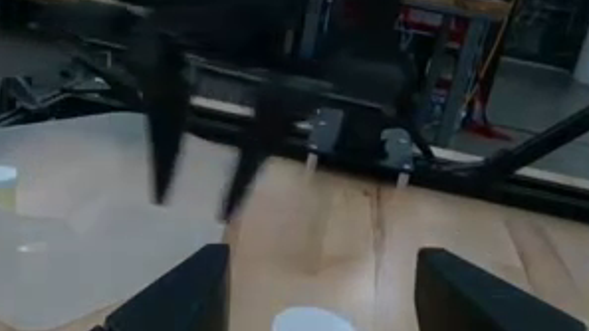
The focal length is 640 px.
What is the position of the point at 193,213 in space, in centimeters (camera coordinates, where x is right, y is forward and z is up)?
(-8.0, 50.5, -3.8)

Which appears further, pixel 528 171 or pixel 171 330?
pixel 528 171

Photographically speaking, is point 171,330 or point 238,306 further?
point 238,306

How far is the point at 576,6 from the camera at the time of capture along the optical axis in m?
4.79

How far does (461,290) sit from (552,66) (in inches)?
206.85

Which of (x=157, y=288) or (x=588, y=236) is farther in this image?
(x=588, y=236)

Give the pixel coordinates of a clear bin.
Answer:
(32,234)

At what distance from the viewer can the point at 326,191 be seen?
2.354 ft

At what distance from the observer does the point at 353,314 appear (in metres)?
0.48

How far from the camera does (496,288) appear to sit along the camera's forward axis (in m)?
0.09

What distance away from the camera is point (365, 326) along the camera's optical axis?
0.47 metres

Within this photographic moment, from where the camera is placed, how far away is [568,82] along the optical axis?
16.396 feet

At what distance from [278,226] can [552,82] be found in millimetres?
4771

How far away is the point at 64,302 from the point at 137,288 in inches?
2.75

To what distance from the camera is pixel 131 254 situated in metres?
0.44

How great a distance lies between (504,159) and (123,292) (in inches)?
20.57

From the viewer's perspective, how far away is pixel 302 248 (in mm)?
569

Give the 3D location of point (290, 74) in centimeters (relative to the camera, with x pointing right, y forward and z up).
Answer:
(-0.2, 32.6, 4.6)
